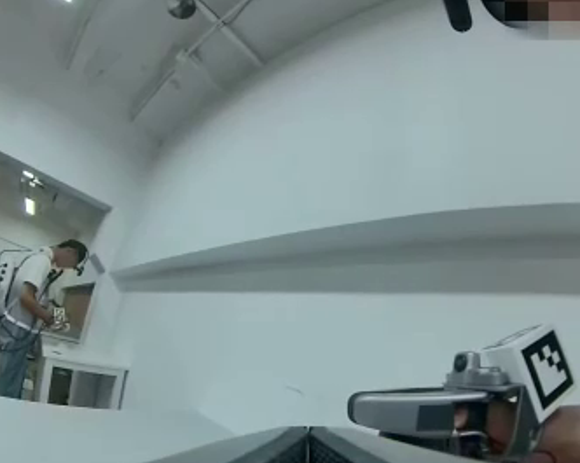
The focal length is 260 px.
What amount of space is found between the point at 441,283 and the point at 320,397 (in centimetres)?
50.3

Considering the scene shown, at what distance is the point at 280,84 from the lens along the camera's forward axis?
1.584 metres

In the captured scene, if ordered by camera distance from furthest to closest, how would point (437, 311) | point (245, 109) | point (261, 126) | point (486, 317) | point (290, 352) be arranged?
point (245, 109)
point (261, 126)
point (290, 352)
point (437, 311)
point (486, 317)

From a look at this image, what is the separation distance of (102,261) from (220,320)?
1.962 m

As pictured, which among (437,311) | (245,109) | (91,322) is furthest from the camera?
(91,322)

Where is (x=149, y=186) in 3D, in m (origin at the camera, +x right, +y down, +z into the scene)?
(-1.369, -0.485, 2.490)

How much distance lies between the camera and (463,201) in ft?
1.876

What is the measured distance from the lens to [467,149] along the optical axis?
635 millimetres

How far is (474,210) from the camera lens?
0.552 meters

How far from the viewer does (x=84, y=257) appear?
1.801 m

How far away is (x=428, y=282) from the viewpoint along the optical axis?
68.3cm

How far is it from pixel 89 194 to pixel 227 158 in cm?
184.2

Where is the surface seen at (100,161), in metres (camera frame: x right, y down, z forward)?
(-1.945, -0.802, 2.480)

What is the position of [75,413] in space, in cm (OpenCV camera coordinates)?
(-73.5, 55.7, 60.6)

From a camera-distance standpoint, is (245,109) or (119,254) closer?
(245,109)

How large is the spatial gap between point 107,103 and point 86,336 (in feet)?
8.047

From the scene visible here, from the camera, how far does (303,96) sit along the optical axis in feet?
4.339

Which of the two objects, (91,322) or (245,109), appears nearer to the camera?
(245,109)

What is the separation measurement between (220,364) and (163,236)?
97.0cm

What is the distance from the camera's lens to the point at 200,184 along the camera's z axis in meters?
1.610

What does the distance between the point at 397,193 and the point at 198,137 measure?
1.868 metres

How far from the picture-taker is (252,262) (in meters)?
1.188

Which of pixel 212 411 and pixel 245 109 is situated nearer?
pixel 212 411
